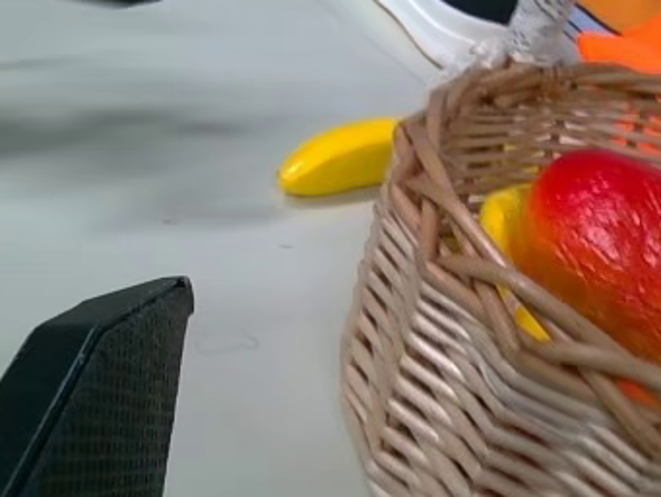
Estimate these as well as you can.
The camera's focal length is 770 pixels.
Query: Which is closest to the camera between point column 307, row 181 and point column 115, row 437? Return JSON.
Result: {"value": "point column 115, row 437"}
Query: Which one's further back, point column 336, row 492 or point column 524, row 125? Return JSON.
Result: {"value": "point column 524, row 125"}
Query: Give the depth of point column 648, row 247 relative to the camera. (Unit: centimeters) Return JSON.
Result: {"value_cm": 19.8}
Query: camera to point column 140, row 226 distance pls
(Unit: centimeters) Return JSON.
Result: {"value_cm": 33.2}
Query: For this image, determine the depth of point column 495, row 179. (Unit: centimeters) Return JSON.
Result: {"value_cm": 30.2}
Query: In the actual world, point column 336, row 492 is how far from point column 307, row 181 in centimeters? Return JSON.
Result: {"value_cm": 16.2}
